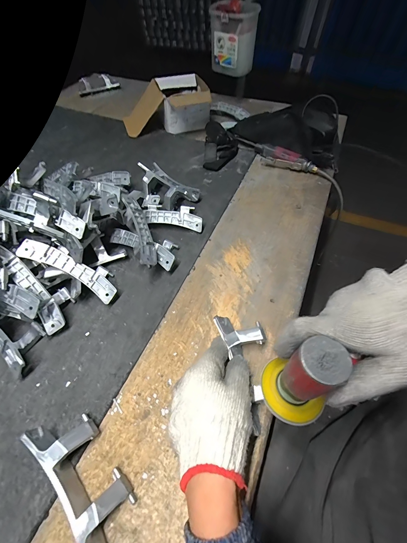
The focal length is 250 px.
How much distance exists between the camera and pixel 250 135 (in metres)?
0.669

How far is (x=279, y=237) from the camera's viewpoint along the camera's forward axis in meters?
0.492

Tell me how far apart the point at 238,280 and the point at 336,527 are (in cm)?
31.9

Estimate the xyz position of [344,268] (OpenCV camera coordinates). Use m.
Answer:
(0.774, -0.015, 1.345)

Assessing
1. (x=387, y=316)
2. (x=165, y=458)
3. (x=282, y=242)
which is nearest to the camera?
(x=387, y=316)

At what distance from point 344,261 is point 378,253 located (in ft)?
0.657

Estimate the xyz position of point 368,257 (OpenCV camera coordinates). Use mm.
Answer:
(906, -76, 1344)

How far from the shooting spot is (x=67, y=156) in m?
0.662

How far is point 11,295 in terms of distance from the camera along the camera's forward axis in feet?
1.143

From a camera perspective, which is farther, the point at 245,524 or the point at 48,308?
the point at 48,308

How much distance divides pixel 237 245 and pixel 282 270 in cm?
9.9

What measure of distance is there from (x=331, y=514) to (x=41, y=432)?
13.50 inches

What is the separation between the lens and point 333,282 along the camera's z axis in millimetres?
1354

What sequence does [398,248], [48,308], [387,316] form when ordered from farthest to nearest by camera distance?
1. [398,248]
2. [48,308]
3. [387,316]

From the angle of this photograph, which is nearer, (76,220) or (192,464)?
(192,464)

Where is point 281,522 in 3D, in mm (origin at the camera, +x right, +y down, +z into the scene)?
(98, 313, 306)

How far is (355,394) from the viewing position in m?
0.209

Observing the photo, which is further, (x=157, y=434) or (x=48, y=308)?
(x=48, y=308)

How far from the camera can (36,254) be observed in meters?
0.379

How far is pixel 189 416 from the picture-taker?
244mm

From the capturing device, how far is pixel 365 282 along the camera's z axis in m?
0.239

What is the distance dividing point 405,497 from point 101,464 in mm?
311

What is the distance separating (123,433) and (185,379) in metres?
0.119
